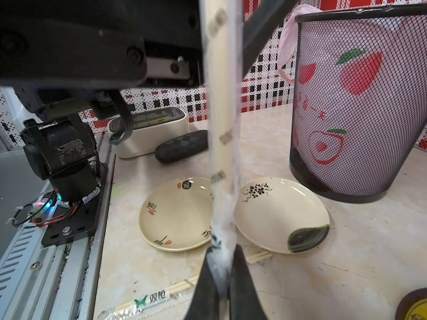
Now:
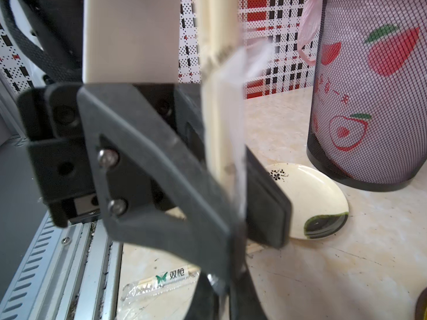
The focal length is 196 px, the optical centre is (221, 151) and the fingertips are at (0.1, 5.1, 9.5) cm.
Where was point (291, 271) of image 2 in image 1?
[276, 288]
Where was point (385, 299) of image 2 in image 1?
[367, 311]
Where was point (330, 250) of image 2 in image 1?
[313, 264]
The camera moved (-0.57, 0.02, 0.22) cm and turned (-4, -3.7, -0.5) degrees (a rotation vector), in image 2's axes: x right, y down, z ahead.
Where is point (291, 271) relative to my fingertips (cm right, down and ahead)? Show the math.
Same point in image 1: (276, 288)
Lens distortion: small
Without the rotation = (276, 288) rotated by (4, 3.7, 0.5) degrees = (286, 271)
Parallax in x = 286 - 291 = -5 px, too small to triangulate
Depth ≈ 24.2 cm
Right of the camera ≈ 8.7 cm
Down from the camera ≈ 13.9 cm
From the fingertips = (right, down, depth) - fingertips = (8.7, 13.9, 24.2) - (0.1, 5.1, 9.5) = (8.6, 8.8, 14.7) cm
Would the fingertips close on that exact spot? no
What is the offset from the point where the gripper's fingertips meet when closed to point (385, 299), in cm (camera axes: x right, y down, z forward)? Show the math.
Same point in image 1: (367, 311)
Lens distortion: small
Without the rotation = (367, 311) rotated by (4, 3.7, 0.5) degrees = (378, 298)
Parallax in x = 378 - 385 = -7 px, too small to triangulate
Depth ≈ 21.4 cm
Right of the camera ≈ 17.9 cm
Down from the camera ≈ 15.2 cm
From the fingertips = (right, down, depth) - fingertips = (17.9, 15.2, 21.4) - (0.1, 5.1, 9.5) = (17.8, 10.1, 11.9) cm
Would the fingertips close on that exact spot? no
